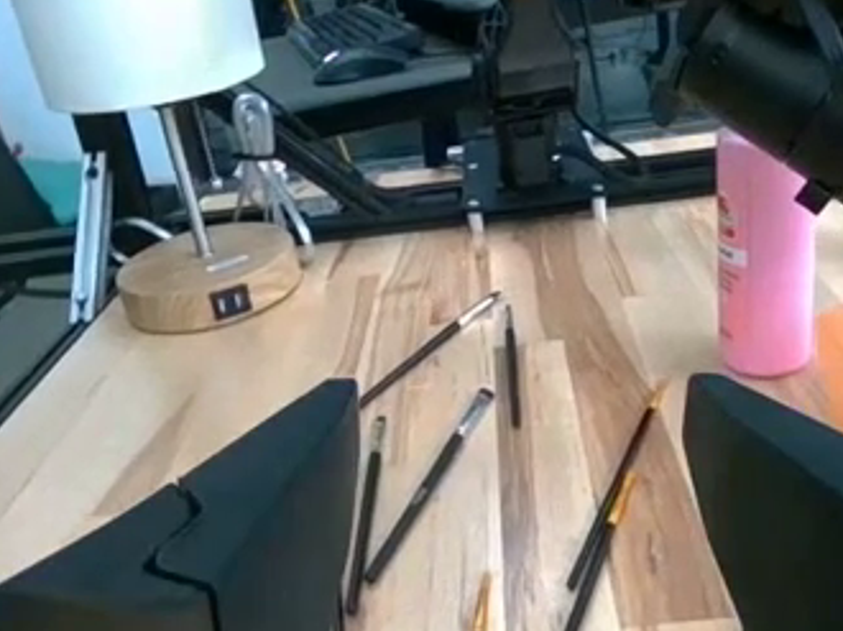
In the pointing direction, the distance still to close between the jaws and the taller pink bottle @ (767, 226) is 12.0 in.
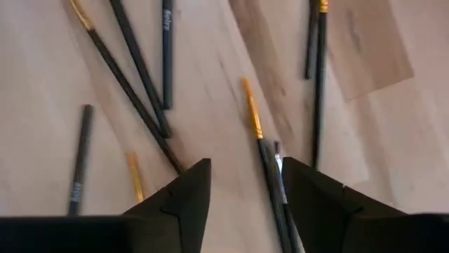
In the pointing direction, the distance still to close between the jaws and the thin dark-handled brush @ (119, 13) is 2.3 in.
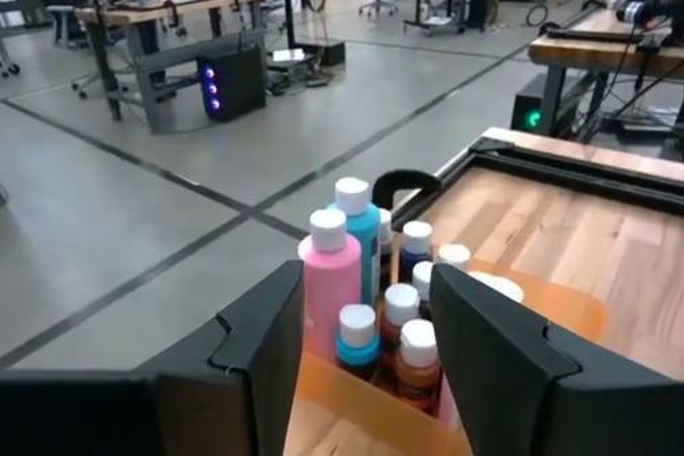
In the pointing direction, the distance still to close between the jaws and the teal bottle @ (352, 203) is 9.8 in.
